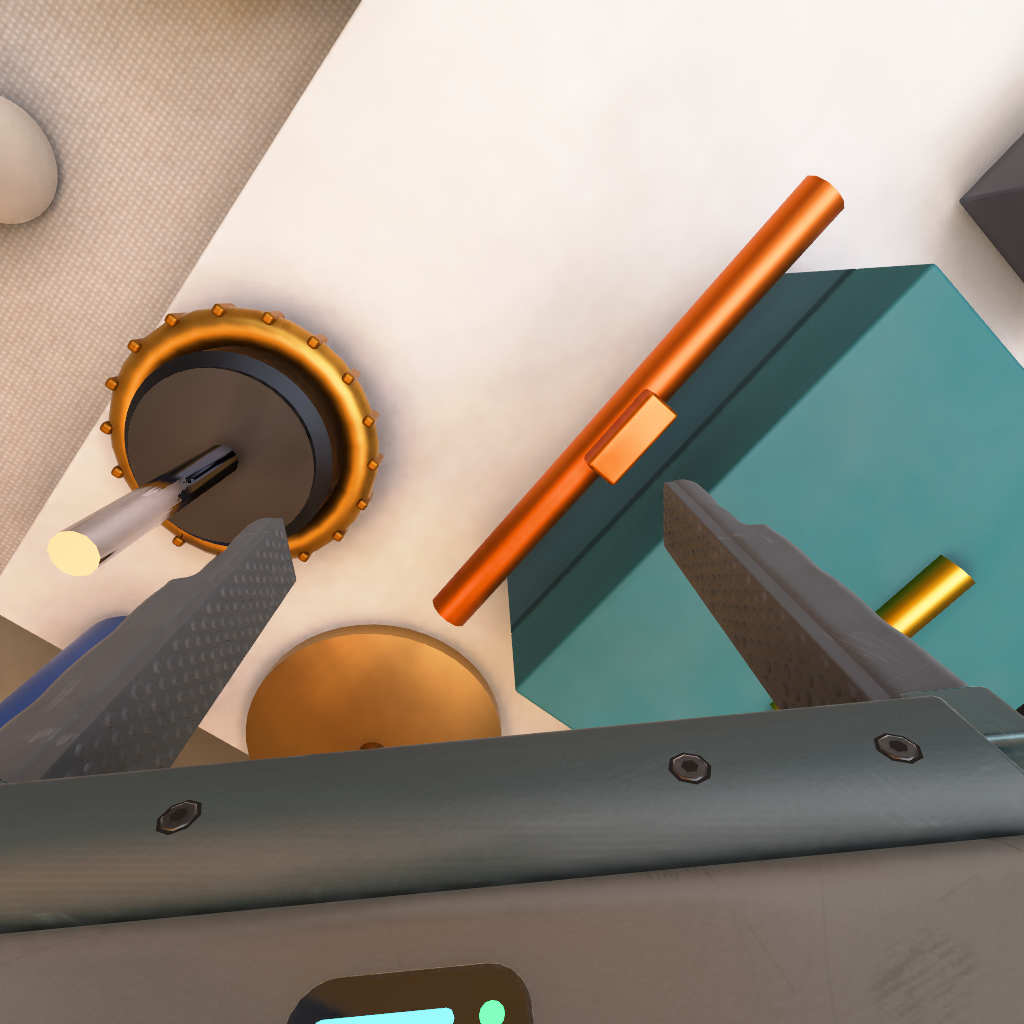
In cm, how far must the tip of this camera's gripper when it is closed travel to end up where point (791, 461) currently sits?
13.4

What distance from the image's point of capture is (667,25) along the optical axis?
30.0 cm

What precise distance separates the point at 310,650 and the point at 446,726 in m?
0.11

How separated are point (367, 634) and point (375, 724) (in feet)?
0.21

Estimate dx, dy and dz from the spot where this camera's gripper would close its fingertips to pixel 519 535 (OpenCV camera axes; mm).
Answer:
(15, 4, 65)

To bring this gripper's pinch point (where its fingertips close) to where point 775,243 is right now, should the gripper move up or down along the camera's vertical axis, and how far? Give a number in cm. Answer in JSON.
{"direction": "up", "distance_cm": 11.2}

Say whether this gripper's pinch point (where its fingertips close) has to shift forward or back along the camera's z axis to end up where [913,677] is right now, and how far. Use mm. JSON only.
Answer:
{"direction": "back", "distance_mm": 111}

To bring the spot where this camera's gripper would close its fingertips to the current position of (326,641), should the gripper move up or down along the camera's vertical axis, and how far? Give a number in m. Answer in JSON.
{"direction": "down", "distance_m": 0.079}

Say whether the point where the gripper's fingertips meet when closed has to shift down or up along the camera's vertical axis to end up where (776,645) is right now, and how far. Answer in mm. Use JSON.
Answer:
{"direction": "down", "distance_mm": 21}

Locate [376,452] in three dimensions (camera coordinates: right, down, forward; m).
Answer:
(-0.075, -0.033, 0.335)

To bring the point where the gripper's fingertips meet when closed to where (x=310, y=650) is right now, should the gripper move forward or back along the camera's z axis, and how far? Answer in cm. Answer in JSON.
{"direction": "forward", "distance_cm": 19.1}

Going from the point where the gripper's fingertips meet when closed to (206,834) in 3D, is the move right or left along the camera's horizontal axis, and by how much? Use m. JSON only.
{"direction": "left", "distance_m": 0.021}

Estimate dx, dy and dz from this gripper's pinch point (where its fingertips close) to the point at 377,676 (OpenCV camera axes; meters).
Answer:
(-0.077, 0.102, 0.191)

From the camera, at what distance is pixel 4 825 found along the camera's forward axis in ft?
0.23

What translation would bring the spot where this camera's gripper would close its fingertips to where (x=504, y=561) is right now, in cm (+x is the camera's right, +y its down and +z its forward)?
(0.9, 1.6, 6.9)

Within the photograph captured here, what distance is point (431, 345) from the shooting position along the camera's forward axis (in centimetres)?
34.8

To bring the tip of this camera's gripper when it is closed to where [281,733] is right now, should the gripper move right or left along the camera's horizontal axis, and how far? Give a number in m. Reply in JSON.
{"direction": "left", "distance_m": 0.146}

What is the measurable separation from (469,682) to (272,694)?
13.3cm

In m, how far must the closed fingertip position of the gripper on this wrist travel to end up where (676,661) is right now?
0.13

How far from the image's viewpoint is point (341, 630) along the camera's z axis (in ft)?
1.33
